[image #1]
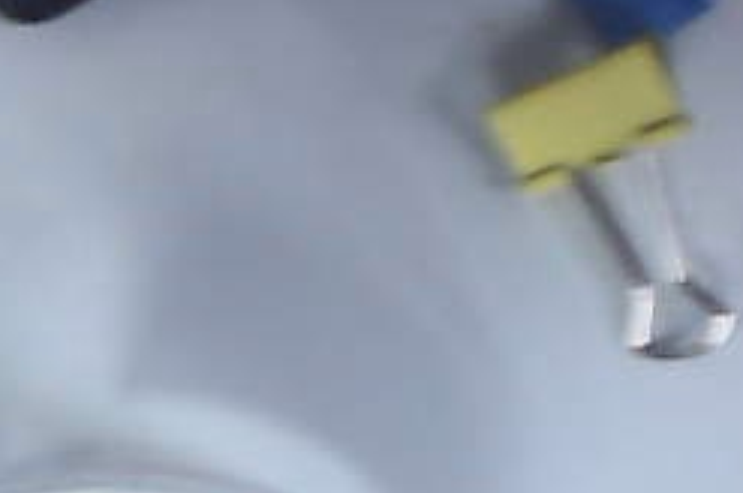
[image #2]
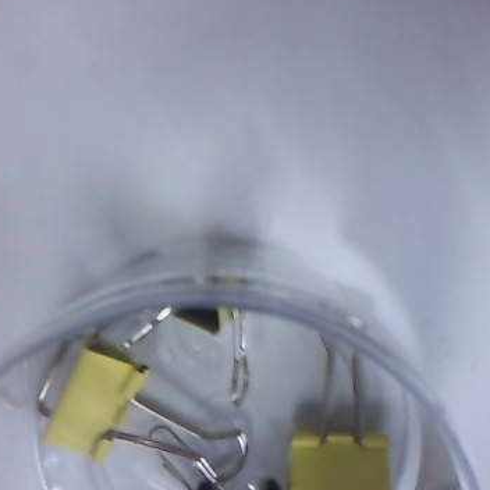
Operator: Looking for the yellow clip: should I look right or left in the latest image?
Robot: left
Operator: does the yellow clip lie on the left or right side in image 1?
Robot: right
